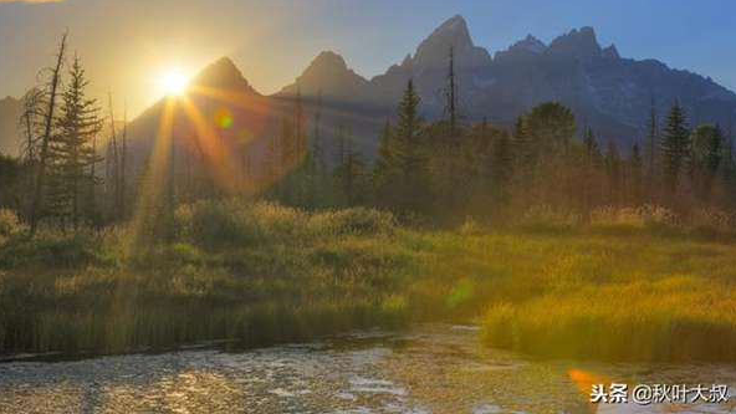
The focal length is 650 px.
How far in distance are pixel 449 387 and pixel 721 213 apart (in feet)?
90.3

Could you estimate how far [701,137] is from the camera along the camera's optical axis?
231 feet

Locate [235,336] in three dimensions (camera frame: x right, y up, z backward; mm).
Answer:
(-2224, -2171, -10901)

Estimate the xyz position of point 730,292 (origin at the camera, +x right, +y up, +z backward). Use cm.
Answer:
(679, -161, -1216)

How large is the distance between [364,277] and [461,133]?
150ft

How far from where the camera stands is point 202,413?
6.20 m

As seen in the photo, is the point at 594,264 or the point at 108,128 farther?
the point at 108,128

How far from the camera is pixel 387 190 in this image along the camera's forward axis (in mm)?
51624

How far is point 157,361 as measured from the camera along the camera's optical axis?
8791 mm

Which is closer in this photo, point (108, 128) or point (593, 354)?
point (593, 354)

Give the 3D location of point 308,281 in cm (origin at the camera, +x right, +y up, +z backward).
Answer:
(-133, -169, -1467)

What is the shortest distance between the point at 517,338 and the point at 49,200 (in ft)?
126

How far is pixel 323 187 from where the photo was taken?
199 feet

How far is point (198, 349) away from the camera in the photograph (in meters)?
9.72

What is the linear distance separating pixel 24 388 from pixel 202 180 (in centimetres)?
5751

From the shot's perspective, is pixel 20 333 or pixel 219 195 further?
pixel 219 195

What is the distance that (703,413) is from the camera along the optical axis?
20.0ft

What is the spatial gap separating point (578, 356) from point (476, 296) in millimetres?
5411

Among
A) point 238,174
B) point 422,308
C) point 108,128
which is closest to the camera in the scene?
point 422,308

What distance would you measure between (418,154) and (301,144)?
12721mm

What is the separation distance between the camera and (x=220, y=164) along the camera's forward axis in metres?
65.5

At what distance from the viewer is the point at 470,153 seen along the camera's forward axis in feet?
183

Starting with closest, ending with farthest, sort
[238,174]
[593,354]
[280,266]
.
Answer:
[593,354]
[280,266]
[238,174]
